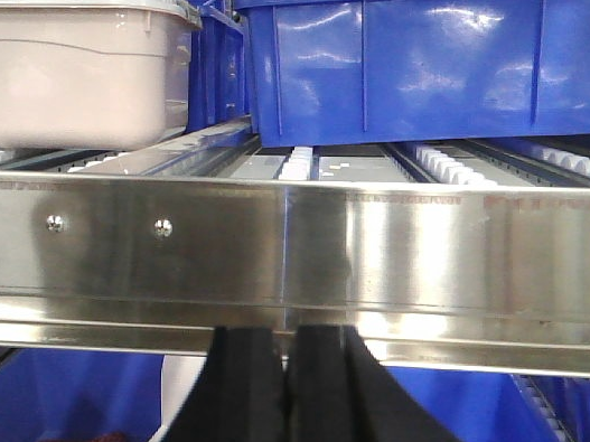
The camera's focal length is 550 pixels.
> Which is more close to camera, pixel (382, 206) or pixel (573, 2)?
Pixel (382, 206)
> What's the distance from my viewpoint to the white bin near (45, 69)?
About 20.4 inches
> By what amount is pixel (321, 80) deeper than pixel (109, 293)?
About 13.4 inches
